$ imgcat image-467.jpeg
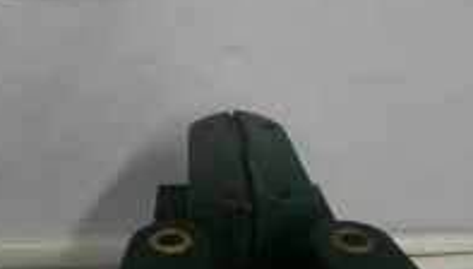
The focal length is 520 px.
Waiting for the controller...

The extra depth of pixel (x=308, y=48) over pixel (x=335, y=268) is 6.9 centimeters.
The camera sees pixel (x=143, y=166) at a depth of 11.1 centimeters.
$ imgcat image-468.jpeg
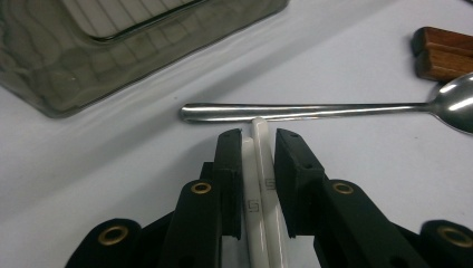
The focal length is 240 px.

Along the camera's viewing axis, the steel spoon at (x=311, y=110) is 12.6 centimeters out.
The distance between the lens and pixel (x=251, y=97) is 12.7 centimeters.
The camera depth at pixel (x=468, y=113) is 12.7 centimeters.
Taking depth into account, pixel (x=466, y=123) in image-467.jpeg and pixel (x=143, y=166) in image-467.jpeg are 8.3 centimeters apart.
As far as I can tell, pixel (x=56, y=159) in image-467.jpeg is 10.7 centimeters from the camera.
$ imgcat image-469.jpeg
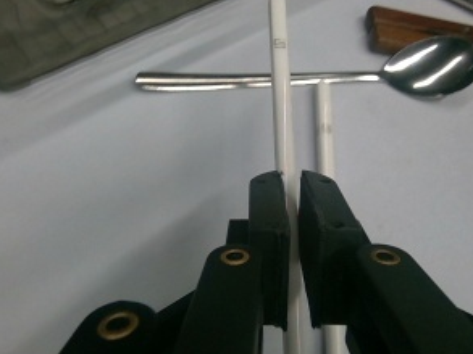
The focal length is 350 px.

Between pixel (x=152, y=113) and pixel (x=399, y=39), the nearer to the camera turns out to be pixel (x=152, y=113).
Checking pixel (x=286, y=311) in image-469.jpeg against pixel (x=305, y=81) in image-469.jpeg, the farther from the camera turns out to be pixel (x=305, y=81) in image-469.jpeg.
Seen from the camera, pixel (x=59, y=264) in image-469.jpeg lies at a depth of 13.4 centimeters.
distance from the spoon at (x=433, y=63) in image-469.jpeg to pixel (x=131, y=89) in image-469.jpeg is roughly 16.2 centimeters
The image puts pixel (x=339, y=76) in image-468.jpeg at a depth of 13.6 centimeters.
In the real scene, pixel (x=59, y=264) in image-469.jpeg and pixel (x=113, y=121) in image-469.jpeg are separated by 6.7 centimeters, point to point.
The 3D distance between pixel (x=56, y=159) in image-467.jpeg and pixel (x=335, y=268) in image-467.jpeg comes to 6.6 centimeters.
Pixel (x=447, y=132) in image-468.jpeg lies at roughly 12.9 centimeters from the camera.
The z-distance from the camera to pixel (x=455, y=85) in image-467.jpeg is 14.1 centimeters.
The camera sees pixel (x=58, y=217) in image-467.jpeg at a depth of 10.3 centimeters.
